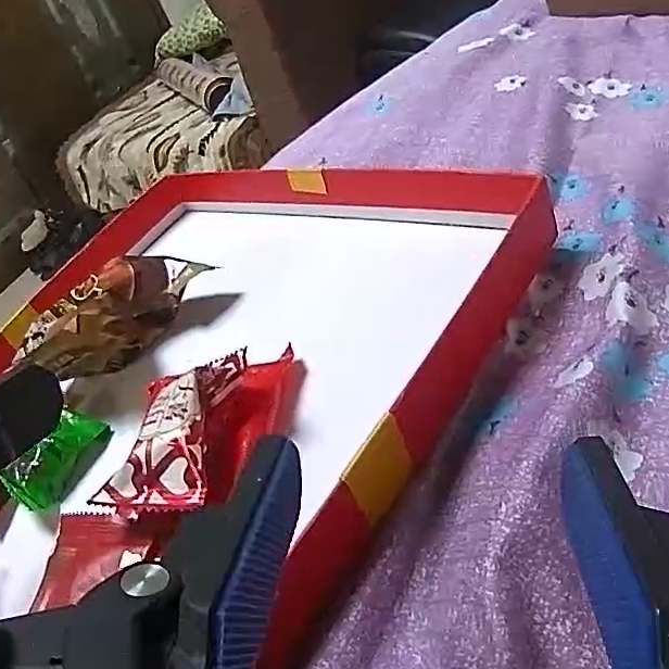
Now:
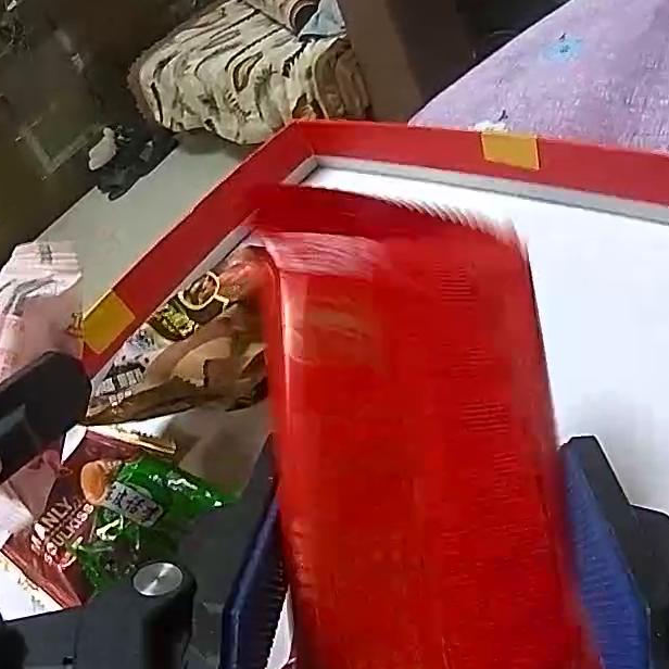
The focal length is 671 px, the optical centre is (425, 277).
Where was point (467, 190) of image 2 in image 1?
[280, 217]
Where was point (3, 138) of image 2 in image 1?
out of view
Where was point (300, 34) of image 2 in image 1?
[214, 114]
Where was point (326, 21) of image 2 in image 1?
[237, 101]
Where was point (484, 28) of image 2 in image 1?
hidden
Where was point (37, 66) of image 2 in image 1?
out of view
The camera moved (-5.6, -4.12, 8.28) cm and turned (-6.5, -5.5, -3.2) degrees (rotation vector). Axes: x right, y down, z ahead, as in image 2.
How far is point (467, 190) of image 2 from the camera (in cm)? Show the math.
Same point in image 1: (280, 217)
Lens distortion: small
With the camera's turn undone = (280, 217) rotated by (6.5, 5.5, 3.2) degrees = (350, 134)
Parallax in x = 350 - 467 = -117 px
Pixels from centre = 350 - 425 = -75 px
Depth = (focal length × move right - pixels from centre × move ahead) / parallax = (671 × (-5.6) - (-75) × 8.28) / (-117) = (-3757.6 - (-621)) / (-117) = -3136.6 / (-117) = 26.8 cm
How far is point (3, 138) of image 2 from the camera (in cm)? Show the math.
Same point in image 1: out of view, so can't triangulate
Depth ≈ 242.8 cm
